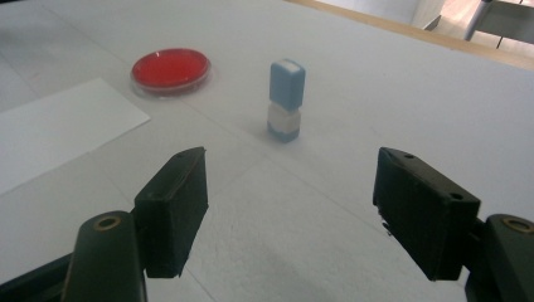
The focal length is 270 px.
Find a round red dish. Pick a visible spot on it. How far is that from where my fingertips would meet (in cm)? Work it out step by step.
Where the fingertips would meet: pixel (288, 166), depth ≈ 11.2 cm
Round red dish: pixel (170, 68), depth ≈ 28.0 cm
Forward = object depth − fingertip depth = 28.0 − 11.2 = 16.8 cm
Right of the fingertips ≈ -10.7 cm
Down from the fingertips ≈ -9.1 cm
Distance = √(forward² + right² + down²) = √(16.8² + (-10.7)² + (-9.1)²) = 21.9 cm
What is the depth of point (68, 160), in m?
0.205
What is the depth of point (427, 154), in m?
0.214
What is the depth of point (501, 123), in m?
0.241
